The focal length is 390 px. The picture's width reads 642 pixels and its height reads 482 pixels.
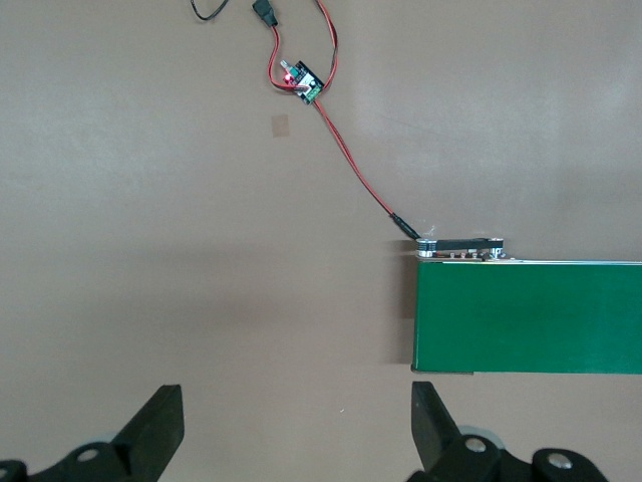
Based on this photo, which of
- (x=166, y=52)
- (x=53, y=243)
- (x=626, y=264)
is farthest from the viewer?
(x=53, y=243)

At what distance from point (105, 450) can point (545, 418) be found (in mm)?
670

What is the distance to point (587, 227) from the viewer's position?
55.2 centimetres

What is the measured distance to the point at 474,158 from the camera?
1.778 feet

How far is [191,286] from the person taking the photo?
580mm

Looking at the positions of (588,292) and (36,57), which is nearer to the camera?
(588,292)

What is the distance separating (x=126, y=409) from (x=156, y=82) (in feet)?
1.637

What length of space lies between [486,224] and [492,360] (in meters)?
0.188

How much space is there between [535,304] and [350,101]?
36.5cm

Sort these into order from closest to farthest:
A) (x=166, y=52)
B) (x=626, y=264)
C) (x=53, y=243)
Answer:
(x=626, y=264) < (x=166, y=52) < (x=53, y=243)

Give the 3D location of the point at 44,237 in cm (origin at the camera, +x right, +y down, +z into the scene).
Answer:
(-41.7, -1.2, 57.4)

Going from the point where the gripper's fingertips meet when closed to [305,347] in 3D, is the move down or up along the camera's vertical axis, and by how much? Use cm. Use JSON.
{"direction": "down", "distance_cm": 9.3}

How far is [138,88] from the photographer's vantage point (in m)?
0.540

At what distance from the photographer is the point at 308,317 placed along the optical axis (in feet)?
1.912

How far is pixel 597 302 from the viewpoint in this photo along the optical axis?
1.635 ft

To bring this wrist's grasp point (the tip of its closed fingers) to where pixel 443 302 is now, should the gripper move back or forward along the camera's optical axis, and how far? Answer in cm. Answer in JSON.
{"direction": "forward", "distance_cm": 34.1}

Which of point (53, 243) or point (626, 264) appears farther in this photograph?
point (53, 243)

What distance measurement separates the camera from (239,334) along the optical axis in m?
0.589

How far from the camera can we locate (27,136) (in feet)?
1.814

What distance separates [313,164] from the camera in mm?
549

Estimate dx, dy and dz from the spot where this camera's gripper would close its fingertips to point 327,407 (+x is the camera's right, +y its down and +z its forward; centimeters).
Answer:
(1.6, 19.0, 44.0)

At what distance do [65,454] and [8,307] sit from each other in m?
0.255

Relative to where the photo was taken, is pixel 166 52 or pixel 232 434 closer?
pixel 166 52

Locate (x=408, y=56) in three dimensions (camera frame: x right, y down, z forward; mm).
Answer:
(115, -256, 524)

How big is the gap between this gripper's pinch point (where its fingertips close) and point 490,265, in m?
0.400

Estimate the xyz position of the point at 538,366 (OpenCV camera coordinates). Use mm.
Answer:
(283, 159, 509)

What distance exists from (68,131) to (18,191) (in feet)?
0.390
